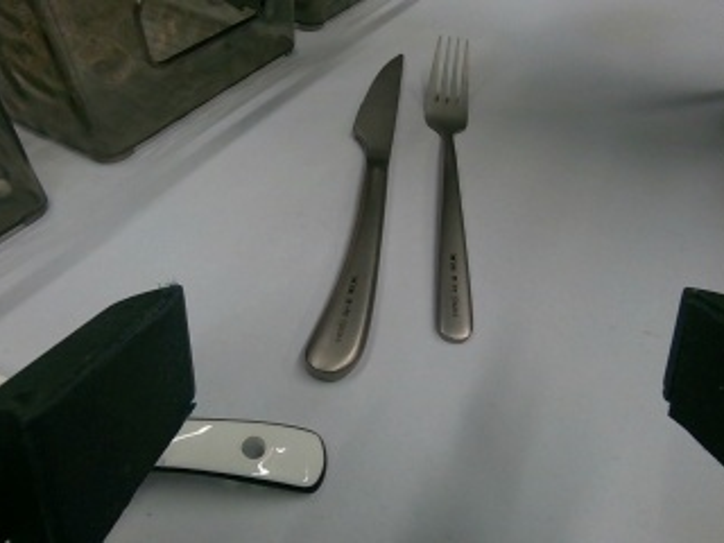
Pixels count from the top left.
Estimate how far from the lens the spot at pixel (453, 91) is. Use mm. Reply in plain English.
I'd estimate 283 mm.
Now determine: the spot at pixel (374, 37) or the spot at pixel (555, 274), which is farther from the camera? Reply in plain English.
The spot at pixel (374, 37) is farther.
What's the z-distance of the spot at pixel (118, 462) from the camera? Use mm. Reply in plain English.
I'd estimate 68 mm.
